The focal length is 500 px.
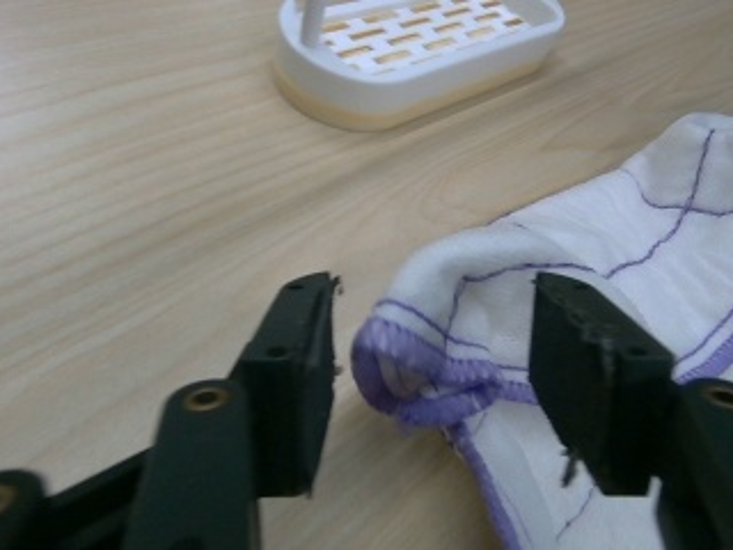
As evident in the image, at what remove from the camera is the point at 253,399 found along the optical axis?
7.3 cm

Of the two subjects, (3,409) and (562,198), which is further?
(562,198)

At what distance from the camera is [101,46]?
203 mm

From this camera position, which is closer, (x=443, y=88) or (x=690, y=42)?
(x=443, y=88)

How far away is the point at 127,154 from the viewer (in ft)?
0.577

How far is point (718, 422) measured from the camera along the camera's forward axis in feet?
0.190

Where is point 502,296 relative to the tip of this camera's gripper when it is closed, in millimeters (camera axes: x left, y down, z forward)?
(-28, -1, 45)

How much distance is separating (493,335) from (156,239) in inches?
4.38

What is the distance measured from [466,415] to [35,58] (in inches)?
7.88

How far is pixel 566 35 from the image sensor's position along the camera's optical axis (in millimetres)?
303

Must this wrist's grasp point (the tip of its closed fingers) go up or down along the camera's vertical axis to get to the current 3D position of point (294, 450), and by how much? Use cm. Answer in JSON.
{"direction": "down", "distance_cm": 1.8}

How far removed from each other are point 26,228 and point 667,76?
349mm

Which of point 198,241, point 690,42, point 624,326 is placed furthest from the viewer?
point 690,42

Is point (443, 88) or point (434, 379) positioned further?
point (443, 88)

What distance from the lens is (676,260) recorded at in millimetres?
200

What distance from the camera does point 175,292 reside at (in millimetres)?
152

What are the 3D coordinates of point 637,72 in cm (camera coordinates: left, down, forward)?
(-16.9, -12.6, 29.9)

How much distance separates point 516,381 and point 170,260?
0.374ft

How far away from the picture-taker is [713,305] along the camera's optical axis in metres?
0.190

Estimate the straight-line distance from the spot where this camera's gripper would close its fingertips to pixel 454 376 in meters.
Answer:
0.019

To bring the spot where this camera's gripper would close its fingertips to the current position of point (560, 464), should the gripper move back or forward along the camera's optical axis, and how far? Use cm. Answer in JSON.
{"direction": "forward", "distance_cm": 3.3}

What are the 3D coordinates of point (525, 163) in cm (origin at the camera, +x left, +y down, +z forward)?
(-7.3, -5.1, 22.3)

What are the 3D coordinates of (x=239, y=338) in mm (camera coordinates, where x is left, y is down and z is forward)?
(37, 18, 148)

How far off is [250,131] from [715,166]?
0.196 meters

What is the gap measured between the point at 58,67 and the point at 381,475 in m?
0.187

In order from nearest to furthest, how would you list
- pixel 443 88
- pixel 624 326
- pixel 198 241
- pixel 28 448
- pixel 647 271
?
pixel 624 326 < pixel 28 448 < pixel 198 241 < pixel 647 271 < pixel 443 88

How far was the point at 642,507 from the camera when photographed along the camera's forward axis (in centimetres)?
13.7
